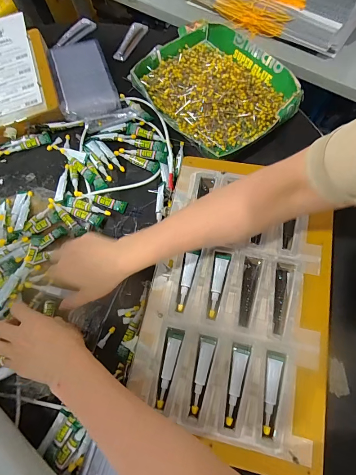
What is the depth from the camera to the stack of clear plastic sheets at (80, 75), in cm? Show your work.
Opposite edges: (75, 43), (94, 117)
Physical size across the view ≈ 14.9 cm
Size in pixels = sqrt((94 - 75)^2 + (117 - 43)^2) = 76 px
Focal length ≈ 290 px
Depth = focal length * physical size / size in pixels = 290 * 14.9 / 76 = 56.9 cm
